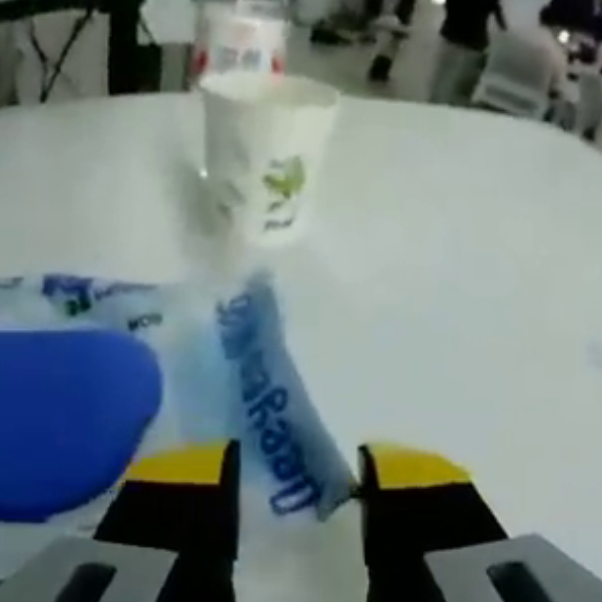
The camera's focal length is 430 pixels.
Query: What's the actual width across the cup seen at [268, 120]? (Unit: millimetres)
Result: About 57 mm
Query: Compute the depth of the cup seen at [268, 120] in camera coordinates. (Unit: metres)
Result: About 0.181 m
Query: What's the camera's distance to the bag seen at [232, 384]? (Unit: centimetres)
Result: About 13.4 cm
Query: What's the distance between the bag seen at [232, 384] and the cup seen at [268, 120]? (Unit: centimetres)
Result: About 11.1 cm
